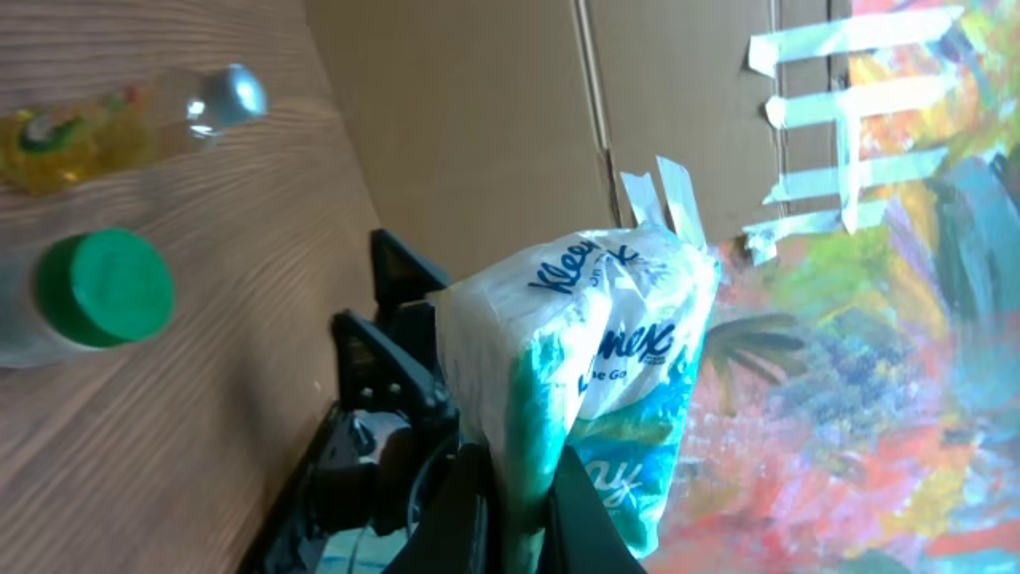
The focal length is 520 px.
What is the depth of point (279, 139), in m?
0.680
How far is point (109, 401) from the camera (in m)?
0.359
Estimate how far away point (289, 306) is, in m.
0.612
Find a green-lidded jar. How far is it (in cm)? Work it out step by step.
Position in the image: (86, 292)
Endpoints: (65, 238), (93, 351)
Size in pixels = sqrt((93 - 65)^2 + (351 - 238)^2) = 116 px
Physical size ≈ 6.3 cm
Distance = focal length * physical size / size in pixels = 520 * 6.3 / 116 = 28.2 cm
